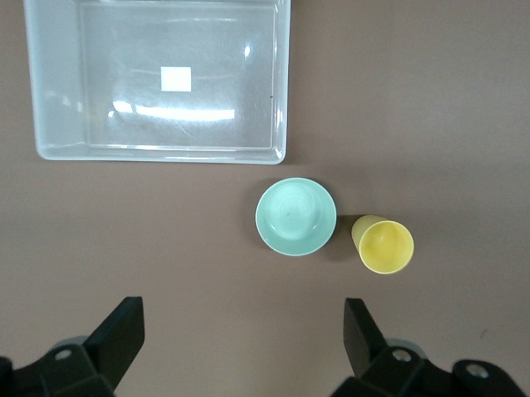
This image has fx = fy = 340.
Suppose the left side of the image were blacked out. Would the part of the tub at [158, 71] be hidden?
1) no
2) yes
2
If one sentence says the cup at [383, 246] is not left of centre and another says the cup at [383, 246] is not right of centre, which sentence is wrong, the second or the first?
1) the first
2) the second
2
